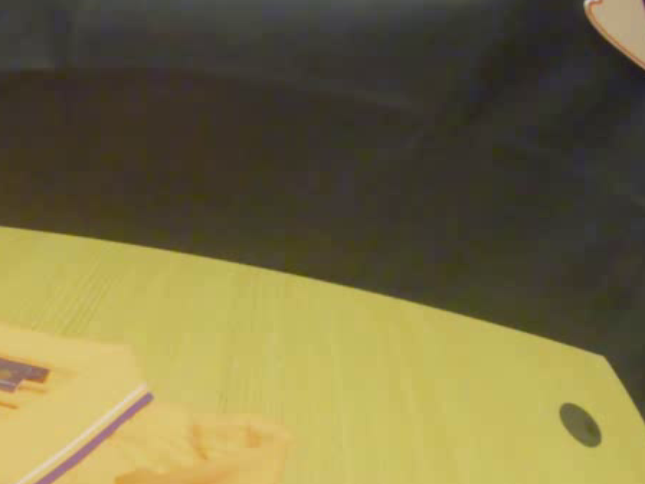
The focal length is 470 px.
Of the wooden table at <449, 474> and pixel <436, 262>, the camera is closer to the wooden table at <449, 474>.
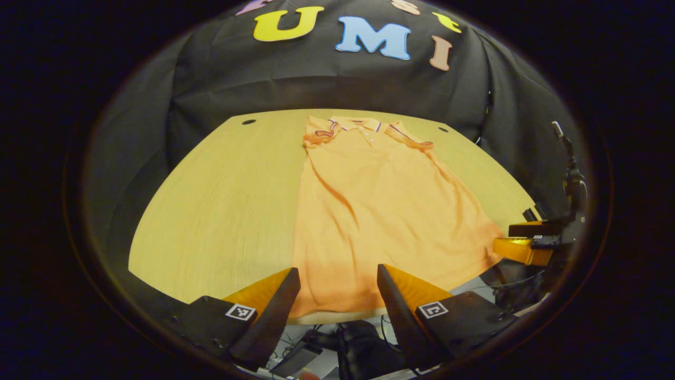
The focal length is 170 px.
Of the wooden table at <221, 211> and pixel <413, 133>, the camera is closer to the wooden table at <221, 211>.
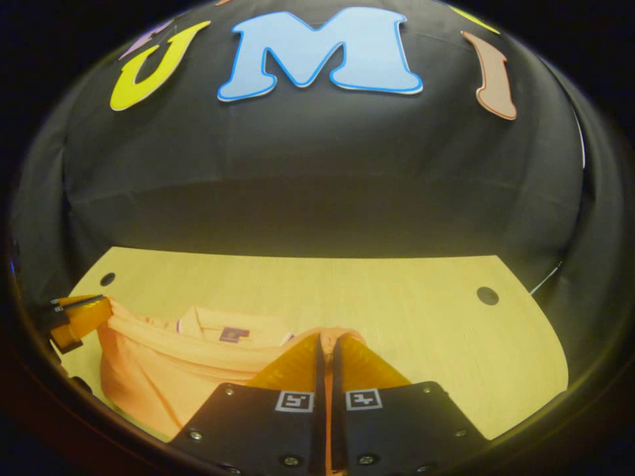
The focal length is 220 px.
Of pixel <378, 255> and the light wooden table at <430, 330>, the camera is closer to the light wooden table at <430, 330>.
